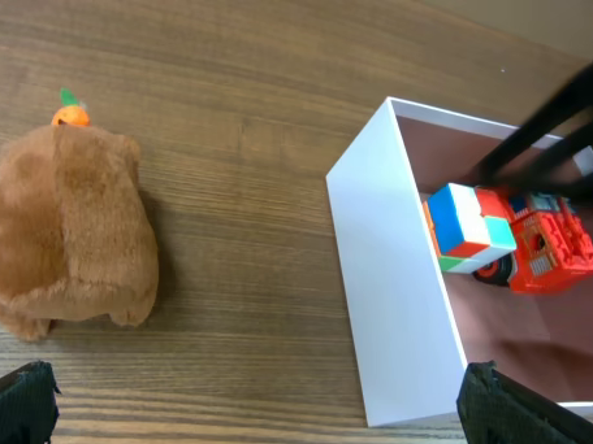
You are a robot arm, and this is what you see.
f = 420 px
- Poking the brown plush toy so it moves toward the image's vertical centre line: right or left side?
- Left.
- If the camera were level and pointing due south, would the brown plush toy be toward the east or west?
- East.
